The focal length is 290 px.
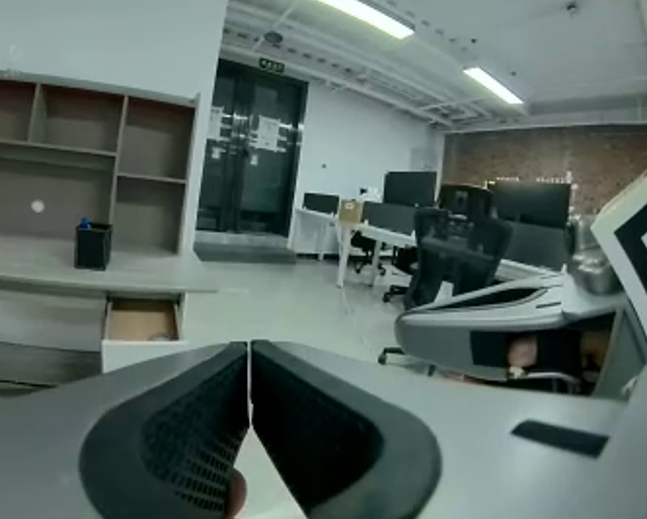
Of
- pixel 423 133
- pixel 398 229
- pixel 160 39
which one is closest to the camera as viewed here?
pixel 160 39

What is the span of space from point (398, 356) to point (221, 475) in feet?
6.92

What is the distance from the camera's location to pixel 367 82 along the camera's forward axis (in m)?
4.09

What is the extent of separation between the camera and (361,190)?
4.69m

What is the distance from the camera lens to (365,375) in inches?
3.54

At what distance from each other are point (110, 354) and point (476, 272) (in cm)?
163.5

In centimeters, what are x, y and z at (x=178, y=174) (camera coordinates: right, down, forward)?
(-54.3, -31.5, 98.7)

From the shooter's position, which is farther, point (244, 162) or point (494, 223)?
point (244, 162)

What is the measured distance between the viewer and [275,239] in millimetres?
4270

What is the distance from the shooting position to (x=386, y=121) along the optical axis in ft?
15.73

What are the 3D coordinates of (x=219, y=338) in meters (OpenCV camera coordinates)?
(-0.652, 0.530, 1.834)

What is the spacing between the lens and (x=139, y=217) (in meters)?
0.95

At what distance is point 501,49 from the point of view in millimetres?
2756

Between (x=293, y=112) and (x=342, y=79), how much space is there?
871mm

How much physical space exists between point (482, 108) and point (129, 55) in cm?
543.5

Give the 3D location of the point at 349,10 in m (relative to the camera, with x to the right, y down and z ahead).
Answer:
(0.302, -1.832, 1.784)

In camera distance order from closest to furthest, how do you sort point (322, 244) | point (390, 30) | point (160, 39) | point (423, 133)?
point (160, 39) → point (390, 30) → point (322, 244) → point (423, 133)

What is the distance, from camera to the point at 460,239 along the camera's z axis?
5.147ft

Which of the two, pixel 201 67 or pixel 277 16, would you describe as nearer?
pixel 201 67

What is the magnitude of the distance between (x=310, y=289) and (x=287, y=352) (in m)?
3.10

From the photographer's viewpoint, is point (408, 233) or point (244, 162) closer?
point (408, 233)

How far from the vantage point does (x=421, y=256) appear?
69.22 inches

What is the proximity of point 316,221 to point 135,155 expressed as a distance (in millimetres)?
3648
